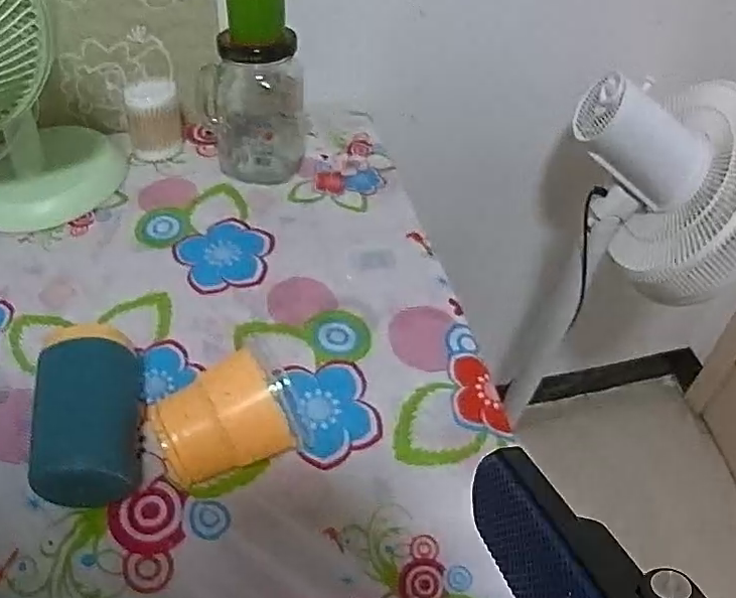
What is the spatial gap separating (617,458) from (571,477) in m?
0.127

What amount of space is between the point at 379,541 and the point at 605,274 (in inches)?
33.99

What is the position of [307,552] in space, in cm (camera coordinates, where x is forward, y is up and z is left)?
(33.6, -14.5, 2.9)

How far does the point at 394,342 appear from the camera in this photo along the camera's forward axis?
0.457m

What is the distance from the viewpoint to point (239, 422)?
33.2cm

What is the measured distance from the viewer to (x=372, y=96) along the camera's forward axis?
0.706 m

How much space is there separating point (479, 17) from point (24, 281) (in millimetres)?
567

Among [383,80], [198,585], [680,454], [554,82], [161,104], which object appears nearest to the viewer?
[198,585]

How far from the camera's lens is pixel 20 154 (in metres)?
0.519

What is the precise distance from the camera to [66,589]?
29.5 cm

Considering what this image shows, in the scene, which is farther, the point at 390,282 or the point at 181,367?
the point at 390,282

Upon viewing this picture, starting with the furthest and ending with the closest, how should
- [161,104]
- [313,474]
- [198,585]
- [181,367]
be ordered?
[161,104] → [181,367] → [313,474] → [198,585]

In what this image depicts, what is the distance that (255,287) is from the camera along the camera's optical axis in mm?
484

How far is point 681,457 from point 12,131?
141.6cm

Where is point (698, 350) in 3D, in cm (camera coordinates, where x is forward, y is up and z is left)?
(133.5, -12.6, -80.3)

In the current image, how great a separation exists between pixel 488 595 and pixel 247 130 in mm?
425

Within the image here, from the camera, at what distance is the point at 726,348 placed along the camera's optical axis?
1214mm

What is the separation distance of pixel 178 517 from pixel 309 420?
0.351 ft

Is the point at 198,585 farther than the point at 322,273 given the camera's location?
No

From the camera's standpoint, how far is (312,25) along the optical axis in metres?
0.628

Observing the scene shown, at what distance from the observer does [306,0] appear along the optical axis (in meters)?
0.605

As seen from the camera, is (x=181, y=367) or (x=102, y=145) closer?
(x=181, y=367)

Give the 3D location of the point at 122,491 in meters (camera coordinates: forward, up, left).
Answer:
(0.325, -0.113, 0.137)
